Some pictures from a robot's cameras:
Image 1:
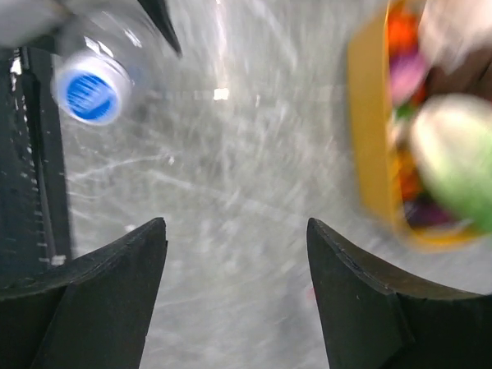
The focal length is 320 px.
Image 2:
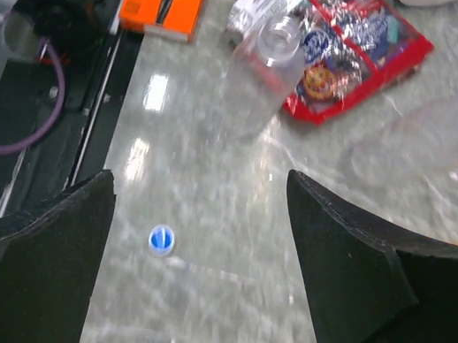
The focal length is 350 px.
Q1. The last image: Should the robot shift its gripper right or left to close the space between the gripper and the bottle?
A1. right

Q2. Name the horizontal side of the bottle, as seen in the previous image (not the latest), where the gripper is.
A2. right

